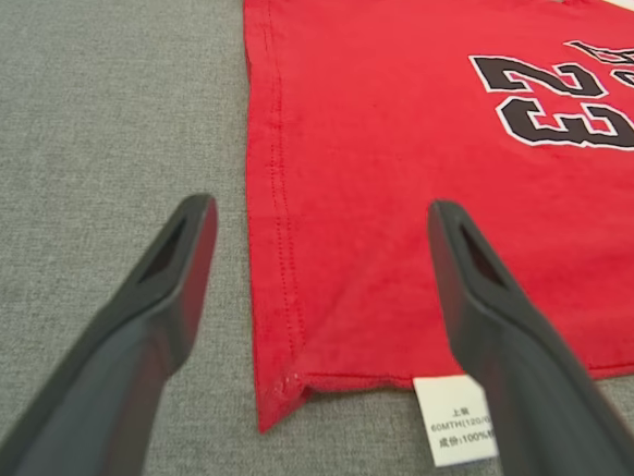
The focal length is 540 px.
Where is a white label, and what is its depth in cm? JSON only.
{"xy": [454, 419], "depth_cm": 17.1}
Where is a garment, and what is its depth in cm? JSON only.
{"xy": [536, 172], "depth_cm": 26.4}
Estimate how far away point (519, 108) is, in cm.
30.2
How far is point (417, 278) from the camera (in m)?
0.209
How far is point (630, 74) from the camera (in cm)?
34.4
